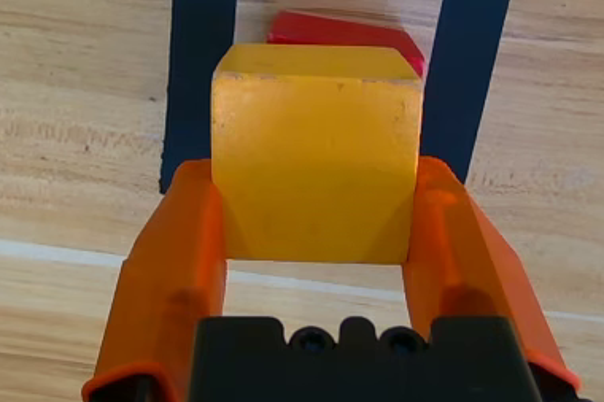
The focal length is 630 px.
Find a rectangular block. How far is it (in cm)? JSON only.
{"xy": [315, 124], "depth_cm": 12.2}
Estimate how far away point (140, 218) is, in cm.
21.9
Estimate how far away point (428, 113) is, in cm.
20.1
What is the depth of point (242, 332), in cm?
8.1
